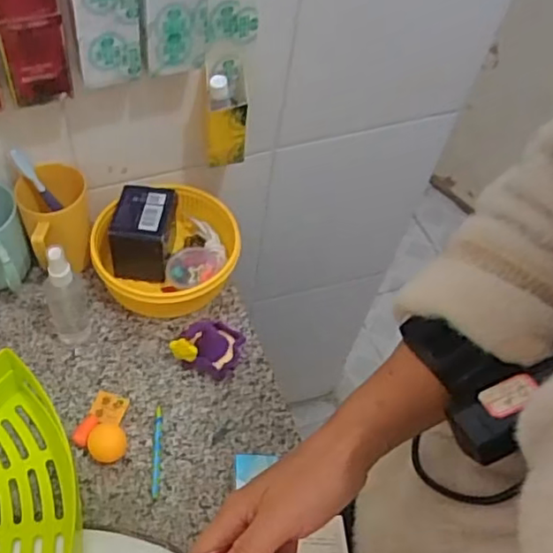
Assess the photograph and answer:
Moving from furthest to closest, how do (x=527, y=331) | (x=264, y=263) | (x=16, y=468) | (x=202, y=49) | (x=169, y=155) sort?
(x=264, y=263) → (x=169, y=155) → (x=202, y=49) → (x=16, y=468) → (x=527, y=331)

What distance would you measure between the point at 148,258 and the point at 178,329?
10.6 cm

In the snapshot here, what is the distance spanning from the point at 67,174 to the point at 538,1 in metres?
0.570

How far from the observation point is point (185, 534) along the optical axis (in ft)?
1.728

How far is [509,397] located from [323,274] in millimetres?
685

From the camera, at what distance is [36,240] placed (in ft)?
1.950

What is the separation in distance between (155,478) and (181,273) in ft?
0.792

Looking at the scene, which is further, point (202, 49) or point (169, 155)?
point (169, 155)

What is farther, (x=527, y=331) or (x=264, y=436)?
(x=264, y=436)

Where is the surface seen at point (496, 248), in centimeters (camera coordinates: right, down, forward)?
(11.9, -1.2, 38.3)

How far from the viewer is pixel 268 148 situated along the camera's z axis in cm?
77.3

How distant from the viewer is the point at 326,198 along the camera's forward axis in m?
0.914

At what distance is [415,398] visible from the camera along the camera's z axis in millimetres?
370

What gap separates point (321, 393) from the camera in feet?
4.728

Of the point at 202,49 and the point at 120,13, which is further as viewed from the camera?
the point at 202,49

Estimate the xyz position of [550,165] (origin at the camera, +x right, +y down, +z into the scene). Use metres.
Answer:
(0.142, -0.057, 0.380)

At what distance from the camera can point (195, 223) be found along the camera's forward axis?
2.428 feet

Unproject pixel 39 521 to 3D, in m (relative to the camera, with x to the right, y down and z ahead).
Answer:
(-0.221, 0.228, 0.499)

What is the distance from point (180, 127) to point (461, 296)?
42.4 cm

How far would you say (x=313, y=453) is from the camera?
35.2cm

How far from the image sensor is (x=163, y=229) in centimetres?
67.1

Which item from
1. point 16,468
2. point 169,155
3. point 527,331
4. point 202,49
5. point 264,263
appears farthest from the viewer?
point 264,263

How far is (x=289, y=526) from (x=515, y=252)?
20.0 cm
